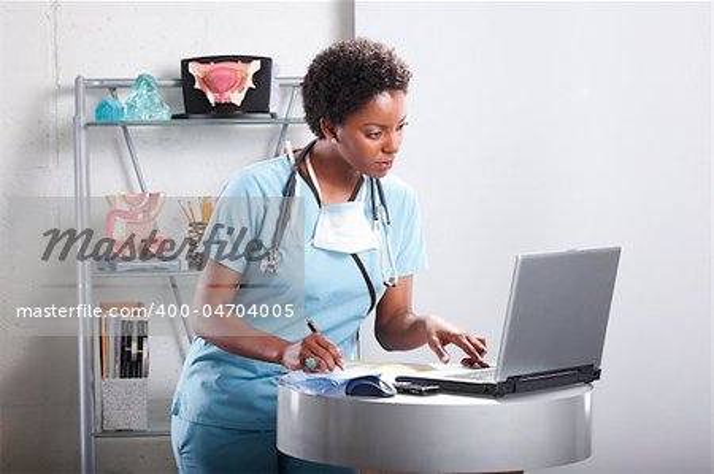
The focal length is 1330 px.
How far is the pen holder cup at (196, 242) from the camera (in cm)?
419.9
